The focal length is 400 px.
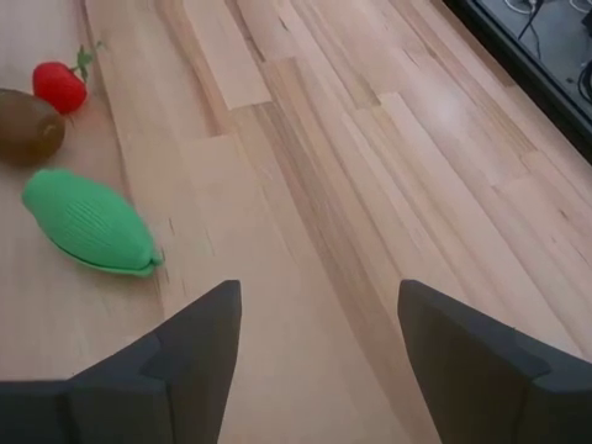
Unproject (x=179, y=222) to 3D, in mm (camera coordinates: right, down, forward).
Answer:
(-84, 0, 285)

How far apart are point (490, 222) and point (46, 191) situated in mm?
316

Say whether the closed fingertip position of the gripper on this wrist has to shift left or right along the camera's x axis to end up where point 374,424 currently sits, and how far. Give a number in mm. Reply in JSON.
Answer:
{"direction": "right", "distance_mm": 38}

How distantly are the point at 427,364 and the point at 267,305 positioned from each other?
18.1cm

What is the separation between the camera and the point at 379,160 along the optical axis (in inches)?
13.25

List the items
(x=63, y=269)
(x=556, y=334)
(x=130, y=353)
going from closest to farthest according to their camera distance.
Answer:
1. (x=130, y=353)
2. (x=63, y=269)
3. (x=556, y=334)

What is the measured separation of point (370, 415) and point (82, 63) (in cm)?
36.3

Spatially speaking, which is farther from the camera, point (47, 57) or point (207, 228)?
point (47, 57)

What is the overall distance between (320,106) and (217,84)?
0.308ft

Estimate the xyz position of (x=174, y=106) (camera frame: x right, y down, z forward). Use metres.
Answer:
(-0.104, -0.098, 0.339)

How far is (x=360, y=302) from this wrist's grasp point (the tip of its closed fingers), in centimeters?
17.0

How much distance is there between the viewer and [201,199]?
29.7 cm

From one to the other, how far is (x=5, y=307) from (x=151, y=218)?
10.3 cm

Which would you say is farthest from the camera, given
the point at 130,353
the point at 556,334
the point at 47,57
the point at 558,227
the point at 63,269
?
the point at 47,57

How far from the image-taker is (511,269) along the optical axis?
0.300 m

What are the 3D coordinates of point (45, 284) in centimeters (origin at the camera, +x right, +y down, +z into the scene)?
(-16.1, 4.0, 25.1)

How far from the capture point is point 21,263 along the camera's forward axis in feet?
0.837

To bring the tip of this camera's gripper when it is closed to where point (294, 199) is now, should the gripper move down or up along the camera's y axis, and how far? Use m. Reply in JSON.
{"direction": "up", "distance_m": 0.037}

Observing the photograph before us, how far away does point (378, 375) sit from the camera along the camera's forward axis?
0.250m

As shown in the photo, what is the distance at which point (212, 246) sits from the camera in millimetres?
279

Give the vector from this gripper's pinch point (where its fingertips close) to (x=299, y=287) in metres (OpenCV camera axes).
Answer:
(-0.006, 0.025, 0.162)

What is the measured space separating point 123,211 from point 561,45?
92.42 inches

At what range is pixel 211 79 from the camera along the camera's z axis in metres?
0.361

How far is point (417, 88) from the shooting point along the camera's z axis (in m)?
0.389

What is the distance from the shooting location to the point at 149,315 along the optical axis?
0.250 m

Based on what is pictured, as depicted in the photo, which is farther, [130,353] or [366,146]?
[366,146]

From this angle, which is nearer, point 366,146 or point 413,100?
point 366,146
